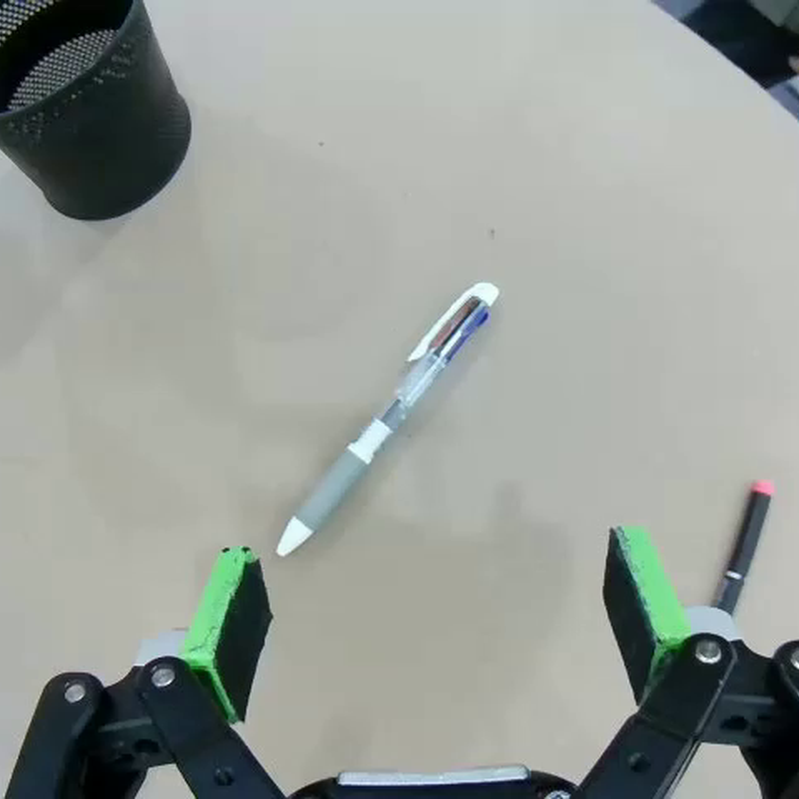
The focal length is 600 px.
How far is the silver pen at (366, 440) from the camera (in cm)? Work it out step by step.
True span ≈ 14.5 cm
Opposite edges: (277, 553), (490, 283)
Span in pixels = √((490 − 277)² + (553 − 283)²) = 344 px
Depth = focal length × true span / span in pixels = 600 × 14.5 / 344 = 25.3 cm
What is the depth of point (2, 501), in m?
0.219
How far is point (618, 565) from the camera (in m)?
0.126
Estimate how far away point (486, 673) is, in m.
0.244
